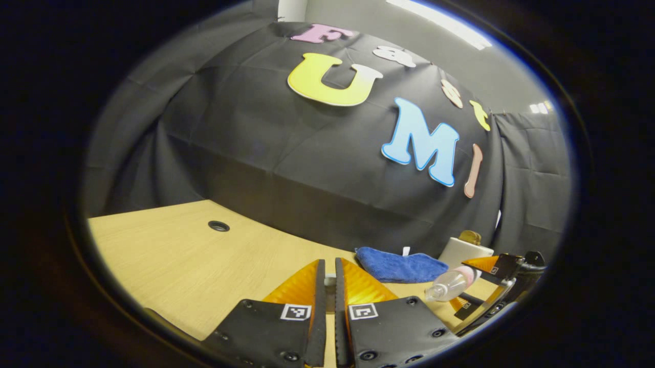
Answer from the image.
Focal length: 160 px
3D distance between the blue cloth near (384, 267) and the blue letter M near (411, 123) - 23.0 inches
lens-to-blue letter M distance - 21.2 inches
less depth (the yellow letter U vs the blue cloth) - the blue cloth
